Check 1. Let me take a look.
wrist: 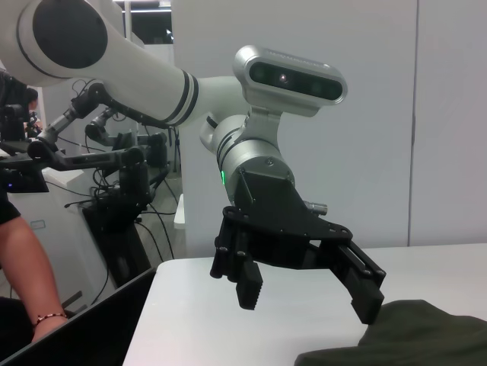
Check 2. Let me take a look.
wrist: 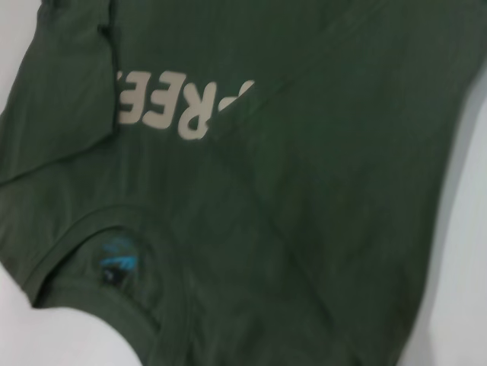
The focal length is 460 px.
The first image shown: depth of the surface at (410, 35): 0.737 metres.
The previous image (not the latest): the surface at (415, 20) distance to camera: 0.732 metres.
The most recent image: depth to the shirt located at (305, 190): 0.326 metres.
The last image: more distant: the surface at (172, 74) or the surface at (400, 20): The surface at (172, 74).
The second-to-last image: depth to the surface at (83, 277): 1.835 metres.
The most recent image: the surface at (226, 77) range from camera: 0.393 metres.
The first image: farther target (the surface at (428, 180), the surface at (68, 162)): The surface at (68, 162).
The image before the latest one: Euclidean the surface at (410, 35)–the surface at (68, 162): 1.245 metres.
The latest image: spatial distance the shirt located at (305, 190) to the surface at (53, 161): 0.281 metres.
